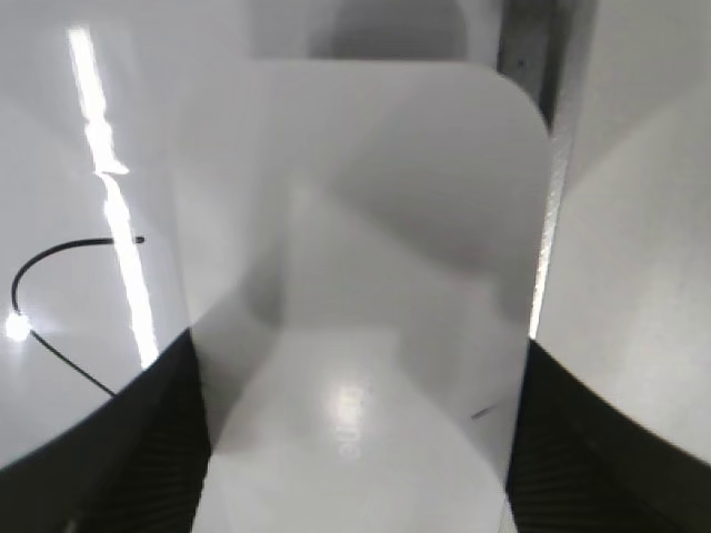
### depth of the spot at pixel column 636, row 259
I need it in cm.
~13.8 centimeters.

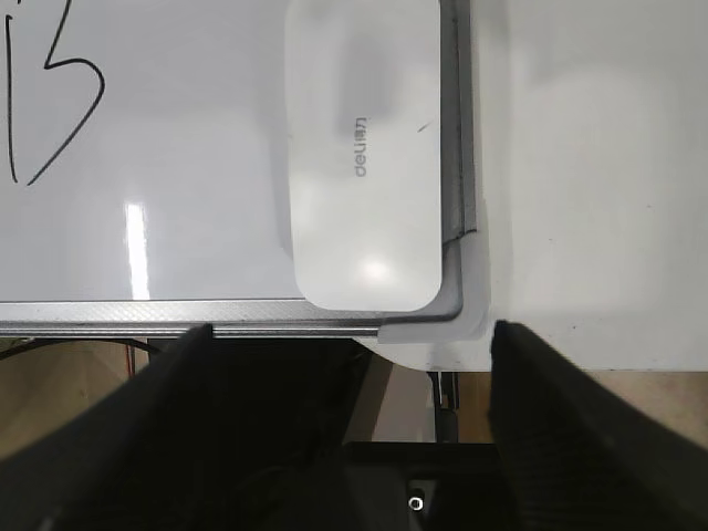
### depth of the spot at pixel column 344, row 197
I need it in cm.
~21.3 centimeters.

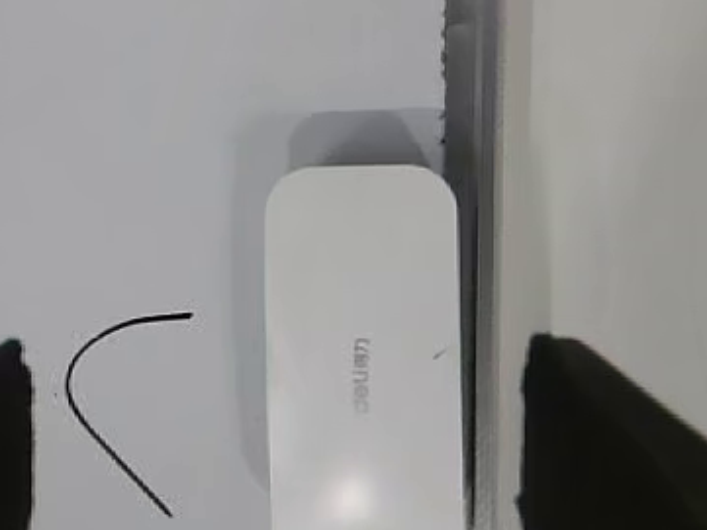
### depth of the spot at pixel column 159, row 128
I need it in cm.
~33.2 centimeters.

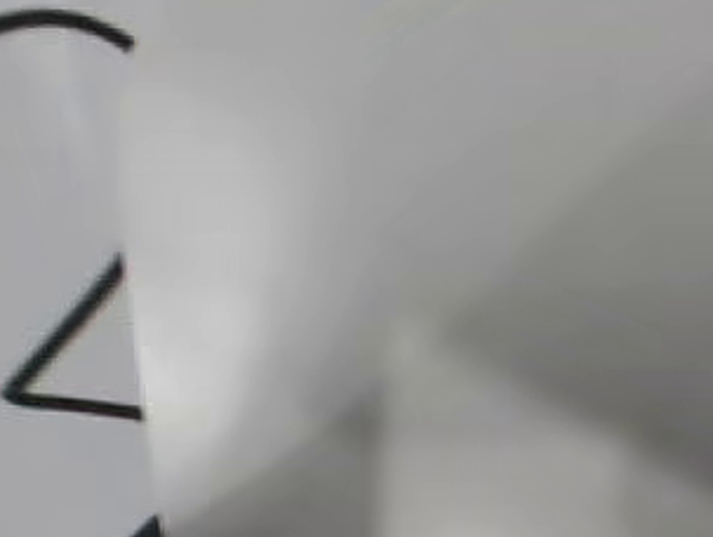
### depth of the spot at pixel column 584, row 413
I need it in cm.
~9.3 centimeters.

